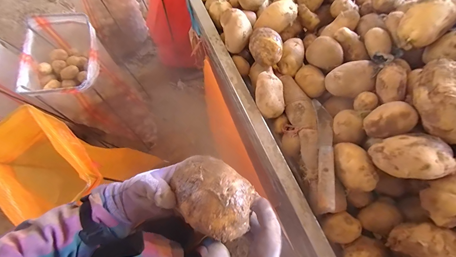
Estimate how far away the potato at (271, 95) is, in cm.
44.8
